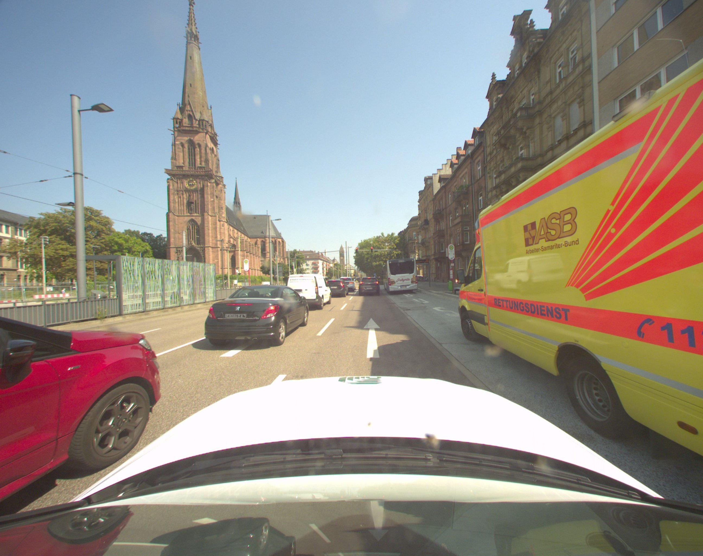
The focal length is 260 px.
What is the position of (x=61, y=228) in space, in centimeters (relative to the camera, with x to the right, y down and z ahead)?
(-6045, -958, 5389)

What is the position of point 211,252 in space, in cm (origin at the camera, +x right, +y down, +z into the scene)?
(-4131, -666, 7513)

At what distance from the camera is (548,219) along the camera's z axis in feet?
9.53

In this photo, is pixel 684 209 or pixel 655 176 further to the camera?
pixel 655 176

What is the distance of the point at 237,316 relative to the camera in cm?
589

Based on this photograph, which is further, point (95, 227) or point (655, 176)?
point (95, 227)

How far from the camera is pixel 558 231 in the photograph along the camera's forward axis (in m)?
2.66

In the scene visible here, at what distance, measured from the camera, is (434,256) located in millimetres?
46271

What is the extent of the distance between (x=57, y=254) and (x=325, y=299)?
67774mm

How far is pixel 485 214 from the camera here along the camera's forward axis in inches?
175

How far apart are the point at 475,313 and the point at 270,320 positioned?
4.41 metres

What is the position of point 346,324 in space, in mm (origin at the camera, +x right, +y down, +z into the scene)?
(-328, 1578, 8778)

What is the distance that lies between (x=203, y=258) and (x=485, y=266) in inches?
3256

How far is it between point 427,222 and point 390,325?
164 ft

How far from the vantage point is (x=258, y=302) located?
588 cm

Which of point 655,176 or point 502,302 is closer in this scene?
point 655,176

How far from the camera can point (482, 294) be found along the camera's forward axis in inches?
197

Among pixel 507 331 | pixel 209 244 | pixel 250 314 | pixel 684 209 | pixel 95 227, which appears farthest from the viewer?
pixel 209 244

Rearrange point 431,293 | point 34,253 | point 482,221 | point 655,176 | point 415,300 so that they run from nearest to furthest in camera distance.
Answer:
1. point 655,176
2. point 482,221
3. point 415,300
4. point 431,293
5. point 34,253

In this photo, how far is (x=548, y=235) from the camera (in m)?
2.94

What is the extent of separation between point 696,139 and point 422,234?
6274 cm

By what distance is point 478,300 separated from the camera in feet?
17.2

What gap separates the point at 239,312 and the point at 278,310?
87cm
